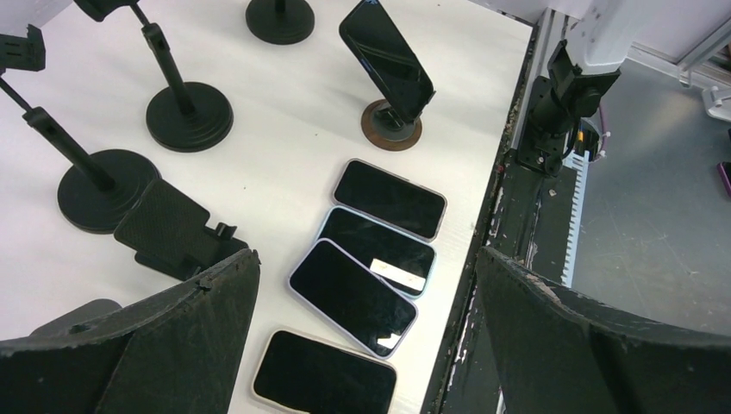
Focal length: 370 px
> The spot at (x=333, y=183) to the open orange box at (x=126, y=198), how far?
Not in the image.
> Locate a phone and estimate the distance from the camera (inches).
(x=386, y=60), 18.1 in
